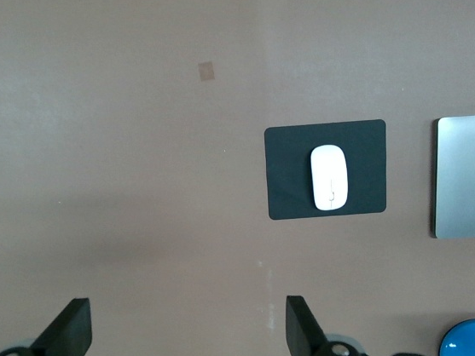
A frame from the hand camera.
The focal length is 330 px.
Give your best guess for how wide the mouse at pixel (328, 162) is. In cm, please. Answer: 6.1
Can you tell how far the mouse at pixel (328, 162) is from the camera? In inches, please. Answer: 22.2
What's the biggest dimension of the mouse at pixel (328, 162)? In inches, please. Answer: 4.5
